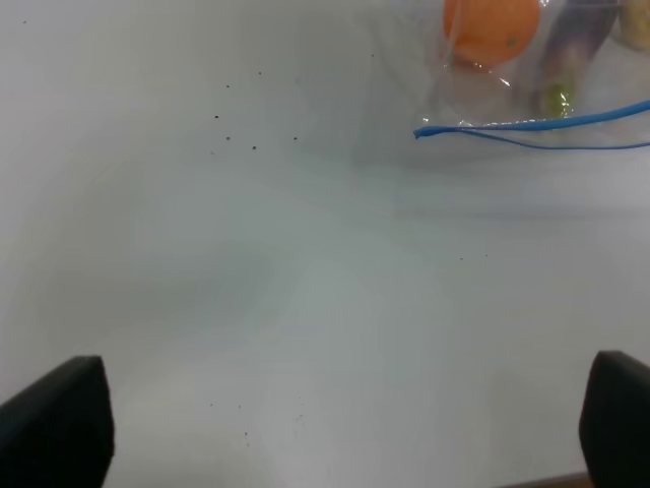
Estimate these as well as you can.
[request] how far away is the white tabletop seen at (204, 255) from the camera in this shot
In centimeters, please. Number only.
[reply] 33.7
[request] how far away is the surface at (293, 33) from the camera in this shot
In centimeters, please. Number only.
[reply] 40.5
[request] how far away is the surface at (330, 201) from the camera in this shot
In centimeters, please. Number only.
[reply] 35.3
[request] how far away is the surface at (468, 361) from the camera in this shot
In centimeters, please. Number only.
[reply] 31.7
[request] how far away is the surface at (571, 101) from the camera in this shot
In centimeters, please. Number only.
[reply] 38.9
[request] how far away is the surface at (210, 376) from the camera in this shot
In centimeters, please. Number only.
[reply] 31.0
